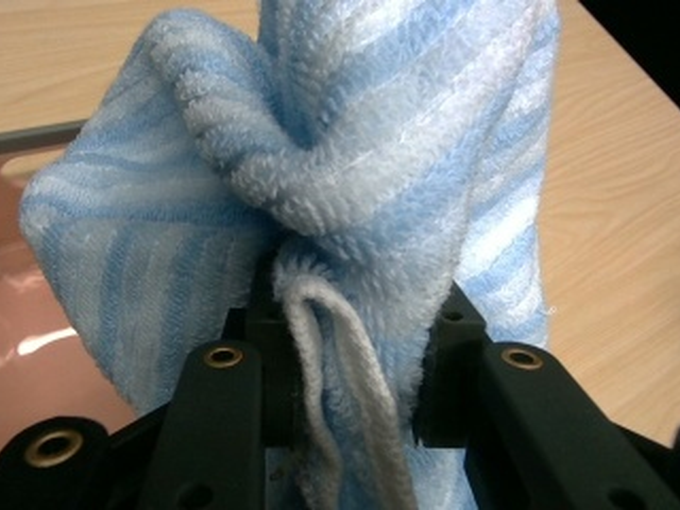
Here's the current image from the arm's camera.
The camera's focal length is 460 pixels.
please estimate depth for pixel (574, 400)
6.5 centimeters
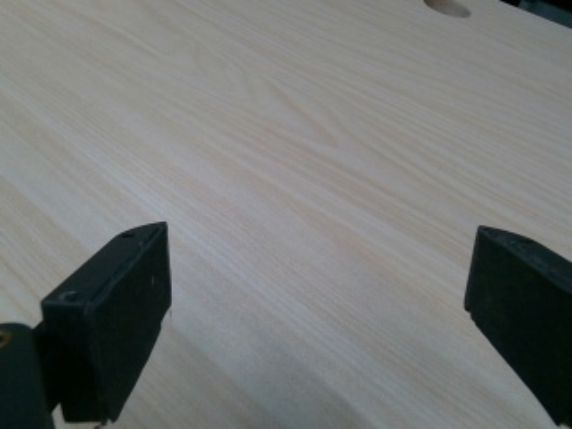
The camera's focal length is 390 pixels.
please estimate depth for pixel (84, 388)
6.4 centimeters
